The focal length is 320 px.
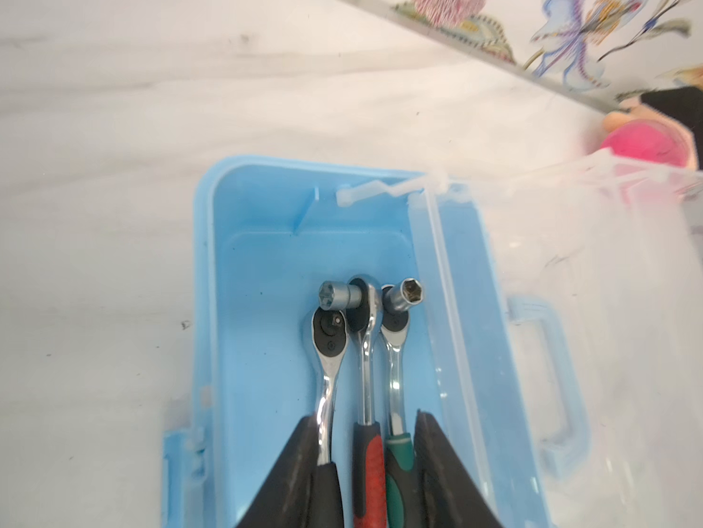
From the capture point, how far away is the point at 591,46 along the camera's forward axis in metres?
0.377

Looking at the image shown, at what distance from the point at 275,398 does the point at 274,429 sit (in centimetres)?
1.5

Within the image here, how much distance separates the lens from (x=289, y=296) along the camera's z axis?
0.681 ft

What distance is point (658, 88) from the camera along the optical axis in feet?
1.433

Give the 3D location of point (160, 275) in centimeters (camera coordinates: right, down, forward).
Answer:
(-10.8, 0.6, 18.8)

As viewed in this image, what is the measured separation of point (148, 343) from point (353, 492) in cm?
13.7

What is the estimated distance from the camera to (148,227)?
0.627ft

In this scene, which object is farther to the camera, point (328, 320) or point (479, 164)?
point (479, 164)

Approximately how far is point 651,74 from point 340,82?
0.469m

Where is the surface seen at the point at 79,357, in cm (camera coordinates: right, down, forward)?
(-13.4, 4.3, 16.7)

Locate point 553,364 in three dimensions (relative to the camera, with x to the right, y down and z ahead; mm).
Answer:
(182, 84, 278)

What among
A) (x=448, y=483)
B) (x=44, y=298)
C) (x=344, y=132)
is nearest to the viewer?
(x=448, y=483)

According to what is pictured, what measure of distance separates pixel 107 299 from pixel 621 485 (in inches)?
16.24

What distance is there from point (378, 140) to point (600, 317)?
28.3 cm

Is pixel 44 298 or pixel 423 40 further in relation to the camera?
pixel 423 40

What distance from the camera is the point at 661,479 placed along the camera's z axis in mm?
293

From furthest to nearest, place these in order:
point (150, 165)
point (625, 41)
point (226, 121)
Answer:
point (625, 41) > point (226, 121) > point (150, 165)

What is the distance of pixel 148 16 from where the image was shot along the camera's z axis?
8.76 inches

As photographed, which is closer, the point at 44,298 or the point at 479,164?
the point at 44,298

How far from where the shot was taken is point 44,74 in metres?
0.192

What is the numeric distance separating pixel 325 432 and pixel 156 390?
0.304 feet

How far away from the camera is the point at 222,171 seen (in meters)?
0.140

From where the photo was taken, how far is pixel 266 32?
25.4 cm
